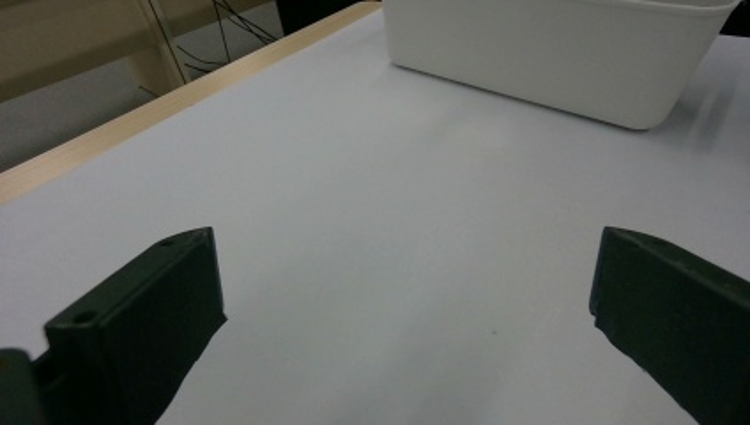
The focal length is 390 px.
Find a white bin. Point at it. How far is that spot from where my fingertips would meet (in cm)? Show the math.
Where the fingertips would meet: at (407, 238), depth ≈ 11.4 cm
White bin: at (595, 57), depth ≈ 29.0 cm
Forward = object depth - fingertip depth = 29.0 - 11.4 = 17.6 cm
Right of the fingertips ≈ 15.8 cm
Down from the fingertips ≈ -12.5 cm
Distance = √(forward² + right² + down²) = √(17.6² + 15.8² + (-12.5)²) = 26.8 cm
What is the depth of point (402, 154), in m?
0.312
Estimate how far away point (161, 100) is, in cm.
45.1
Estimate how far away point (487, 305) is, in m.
0.211
